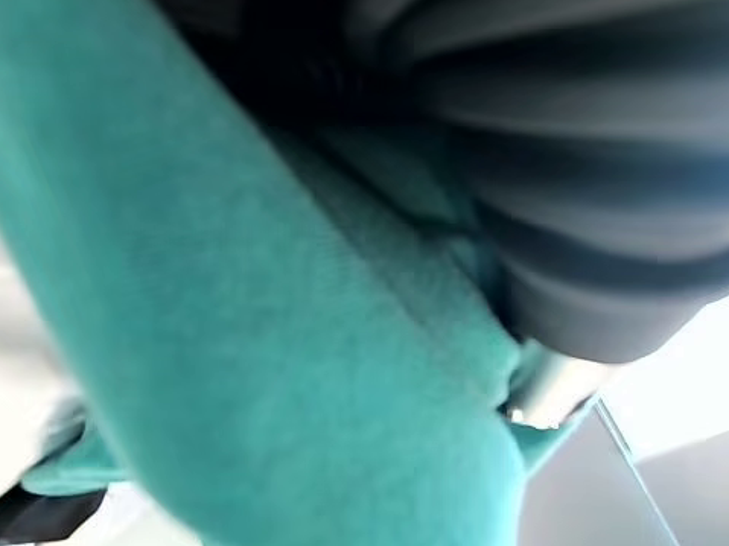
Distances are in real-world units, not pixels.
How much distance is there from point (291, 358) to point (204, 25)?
5.7 centimetres

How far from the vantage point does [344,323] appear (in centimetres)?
8.3

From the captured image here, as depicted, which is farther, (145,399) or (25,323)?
(25,323)

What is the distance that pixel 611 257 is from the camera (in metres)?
0.081

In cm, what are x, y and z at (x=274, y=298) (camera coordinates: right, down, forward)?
(-1.5, 0.4, 7.7)

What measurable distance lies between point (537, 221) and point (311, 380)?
4.7 cm

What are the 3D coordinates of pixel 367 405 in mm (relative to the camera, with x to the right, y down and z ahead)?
(0, 25, 84)

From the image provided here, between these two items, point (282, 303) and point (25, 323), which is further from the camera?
point (25, 323)

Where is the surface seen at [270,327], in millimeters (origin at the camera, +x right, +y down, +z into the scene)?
(-16, 9, 76)

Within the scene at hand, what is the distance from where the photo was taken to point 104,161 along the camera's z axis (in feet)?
0.223

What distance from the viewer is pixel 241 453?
2.85 inches

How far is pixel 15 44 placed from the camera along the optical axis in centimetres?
6.5

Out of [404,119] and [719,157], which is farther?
[404,119]

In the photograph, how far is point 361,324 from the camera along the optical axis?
0.085 metres

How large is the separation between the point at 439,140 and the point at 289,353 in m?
0.051

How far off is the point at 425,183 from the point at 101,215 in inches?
2.42

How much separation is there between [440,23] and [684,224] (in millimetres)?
47

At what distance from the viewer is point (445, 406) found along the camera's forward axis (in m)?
0.090

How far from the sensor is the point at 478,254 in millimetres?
102

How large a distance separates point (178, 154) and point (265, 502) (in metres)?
0.058

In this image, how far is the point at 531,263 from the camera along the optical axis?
0.283 ft
